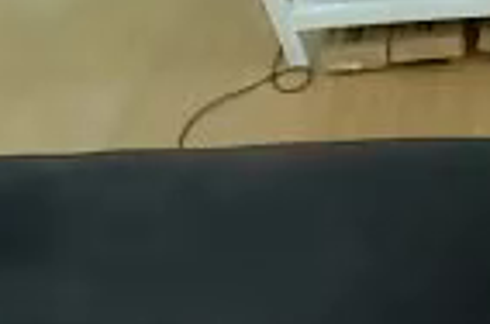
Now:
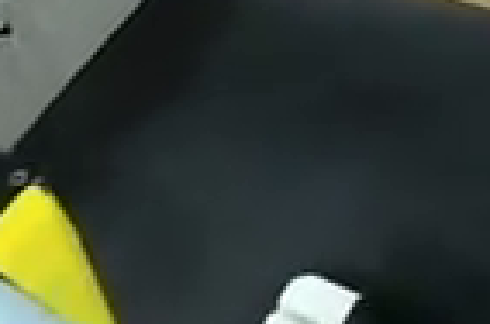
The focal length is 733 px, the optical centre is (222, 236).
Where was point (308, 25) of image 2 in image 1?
out of view
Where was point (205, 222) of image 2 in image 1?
out of view
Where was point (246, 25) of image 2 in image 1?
out of view
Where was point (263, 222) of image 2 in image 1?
out of view
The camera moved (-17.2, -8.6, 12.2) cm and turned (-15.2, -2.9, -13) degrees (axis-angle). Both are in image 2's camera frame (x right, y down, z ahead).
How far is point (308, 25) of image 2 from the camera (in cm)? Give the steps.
In image 1: out of view, so can't triangulate
Depth by eye ≈ 38.4 cm
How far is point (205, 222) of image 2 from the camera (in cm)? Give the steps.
In image 1: out of view, so can't triangulate
Depth by eye ≈ 33.2 cm
